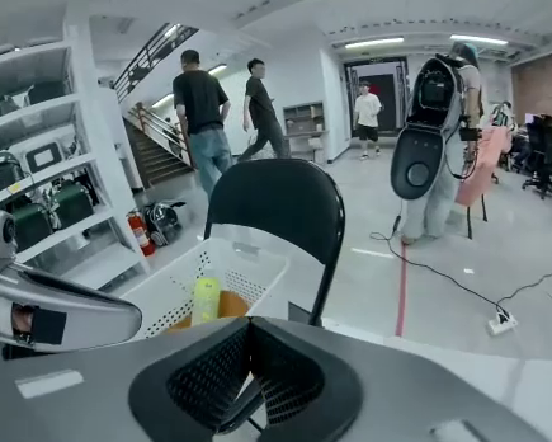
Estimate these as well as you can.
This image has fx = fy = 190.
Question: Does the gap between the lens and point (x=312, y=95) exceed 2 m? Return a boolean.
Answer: True

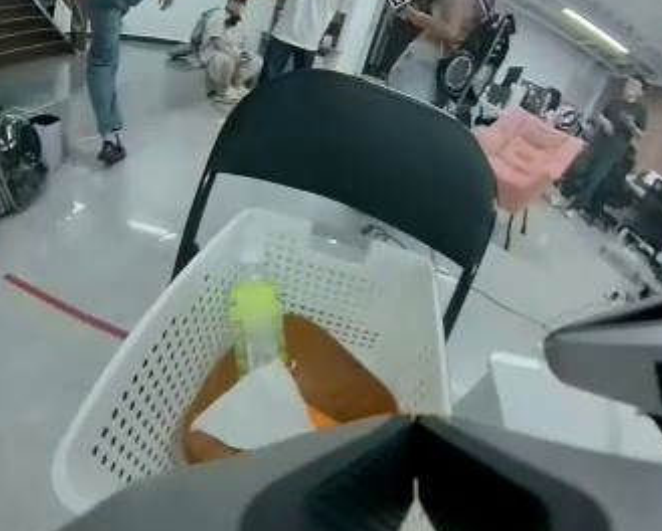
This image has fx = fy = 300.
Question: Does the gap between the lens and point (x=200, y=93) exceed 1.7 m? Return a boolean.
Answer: True

